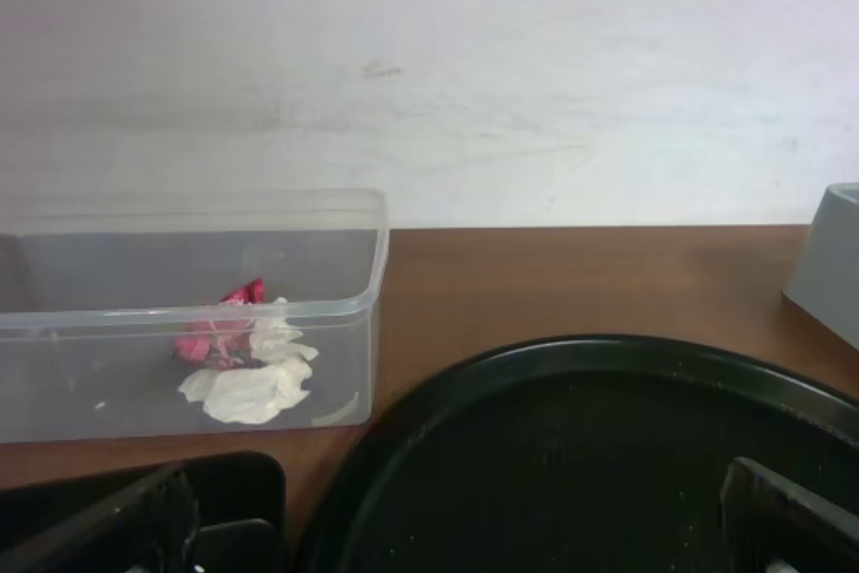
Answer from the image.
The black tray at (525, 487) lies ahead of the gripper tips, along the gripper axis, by 152mm.
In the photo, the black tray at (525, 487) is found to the right of the gripper.
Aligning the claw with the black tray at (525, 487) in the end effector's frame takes 35mm right and 152mm down.
